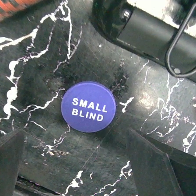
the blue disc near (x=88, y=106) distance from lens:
165 mm
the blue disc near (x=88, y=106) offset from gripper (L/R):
17 mm to the right
